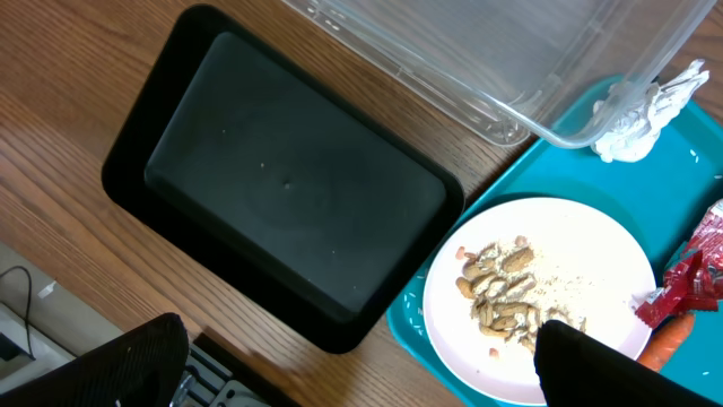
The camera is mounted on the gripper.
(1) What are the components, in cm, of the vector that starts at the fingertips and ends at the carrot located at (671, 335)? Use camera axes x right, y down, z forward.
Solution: (25.5, 7.4, 20.3)
